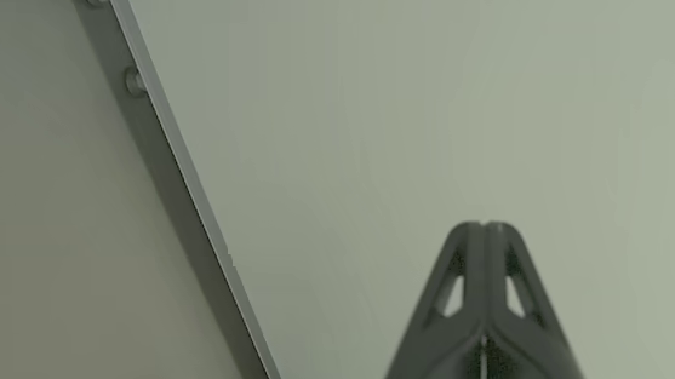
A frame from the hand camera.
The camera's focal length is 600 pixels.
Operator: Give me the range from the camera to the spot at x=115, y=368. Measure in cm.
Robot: The camera is 72.9 centimeters from the spot at x=115, y=368.
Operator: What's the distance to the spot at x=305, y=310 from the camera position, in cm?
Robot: 82.7 centimeters.
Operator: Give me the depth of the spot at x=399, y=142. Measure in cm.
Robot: Roughly 65.4 centimeters.
